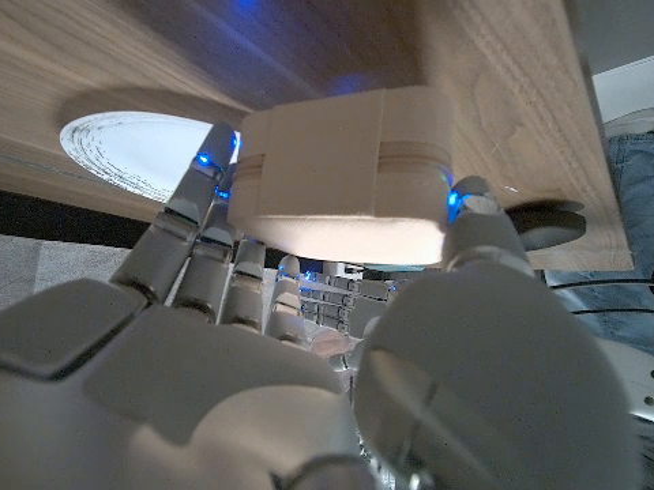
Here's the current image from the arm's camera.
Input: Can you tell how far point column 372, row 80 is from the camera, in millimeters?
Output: about 174 mm
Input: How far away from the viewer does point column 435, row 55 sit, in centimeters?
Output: about 15.4 cm
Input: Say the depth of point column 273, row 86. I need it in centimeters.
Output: about 18.2 cm
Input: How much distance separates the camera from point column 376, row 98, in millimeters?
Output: about 109 mm
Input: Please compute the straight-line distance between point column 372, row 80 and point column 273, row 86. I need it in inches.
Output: about 2.3 in
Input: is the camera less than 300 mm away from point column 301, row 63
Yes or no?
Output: yes
